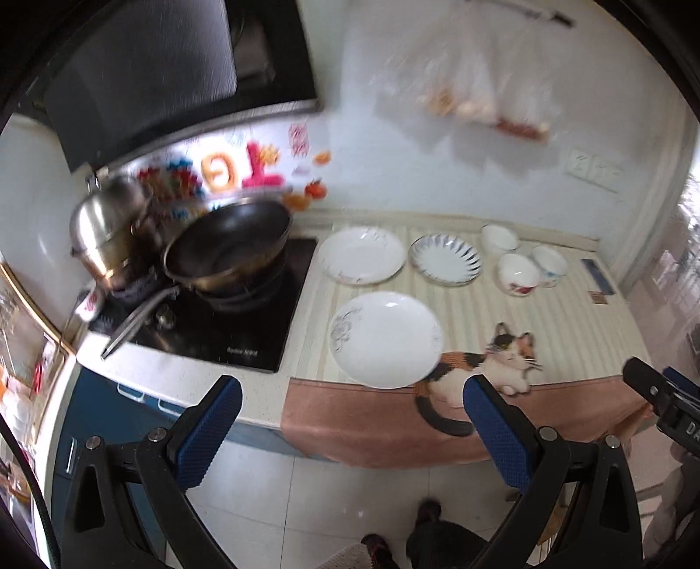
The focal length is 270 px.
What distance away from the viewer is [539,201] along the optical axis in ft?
1.991

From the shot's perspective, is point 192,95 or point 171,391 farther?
point 171,391

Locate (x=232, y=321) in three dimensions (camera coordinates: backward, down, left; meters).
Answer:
(-0.543, 0.053, 0.259)

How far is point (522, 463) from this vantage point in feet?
0.200

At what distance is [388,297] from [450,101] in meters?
0.437

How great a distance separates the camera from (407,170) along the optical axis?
62.1cm

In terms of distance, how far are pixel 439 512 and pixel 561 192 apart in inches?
47.61

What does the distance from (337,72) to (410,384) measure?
0.658m

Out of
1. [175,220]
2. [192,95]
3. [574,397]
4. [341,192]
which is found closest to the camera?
[192,95]

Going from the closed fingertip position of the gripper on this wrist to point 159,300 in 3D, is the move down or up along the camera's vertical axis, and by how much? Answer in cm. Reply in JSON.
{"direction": "up", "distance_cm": 2.9}

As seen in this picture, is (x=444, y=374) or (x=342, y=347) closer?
(x=444, y=374)

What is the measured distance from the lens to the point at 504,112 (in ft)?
1.282

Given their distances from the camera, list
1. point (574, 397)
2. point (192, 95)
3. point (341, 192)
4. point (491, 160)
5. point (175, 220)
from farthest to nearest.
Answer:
point (175, 220), point (341, 192), point (491, 160), point (574, 397), point (192, 95)

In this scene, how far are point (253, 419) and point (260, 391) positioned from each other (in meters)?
0.054

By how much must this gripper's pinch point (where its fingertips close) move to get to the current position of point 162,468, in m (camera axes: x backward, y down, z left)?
(0.079, 0.015, 0.055)

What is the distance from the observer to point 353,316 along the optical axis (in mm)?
530

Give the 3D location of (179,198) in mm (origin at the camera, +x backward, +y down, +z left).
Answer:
(-719, -329, 575)

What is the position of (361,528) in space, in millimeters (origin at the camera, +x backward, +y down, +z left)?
(-787, 933, -37)

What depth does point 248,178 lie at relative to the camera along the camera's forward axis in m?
0.670

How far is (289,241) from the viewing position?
0.722m

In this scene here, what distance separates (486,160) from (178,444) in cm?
74.6

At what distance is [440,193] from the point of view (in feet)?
2.156

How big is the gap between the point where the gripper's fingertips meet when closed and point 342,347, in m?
0.368

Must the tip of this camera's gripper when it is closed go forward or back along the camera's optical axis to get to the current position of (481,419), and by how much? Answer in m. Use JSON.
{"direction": "back", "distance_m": 0.035}

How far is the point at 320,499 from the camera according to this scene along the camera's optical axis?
0.880 metres

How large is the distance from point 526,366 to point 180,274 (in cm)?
73.3

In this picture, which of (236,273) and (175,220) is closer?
(236,273)
